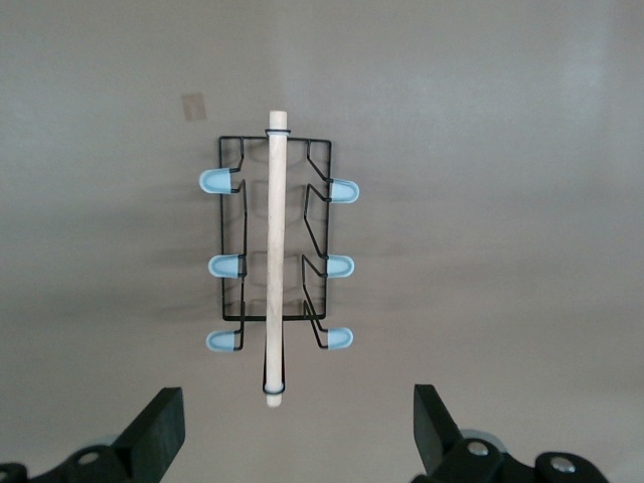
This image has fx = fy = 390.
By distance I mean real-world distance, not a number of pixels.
> I'd like to know the distance between the point at (398, 52) and the point at (356, 444).
It's about 53.2cm.
> Of the smooth pale wooden rod and the point at (153, 106), which one is farther from the camera?
The point at (153, 106).
> The point at (578, 190) and the point at (45, 125): which one is nearer to the camera?
Should be the point at (45, 125).
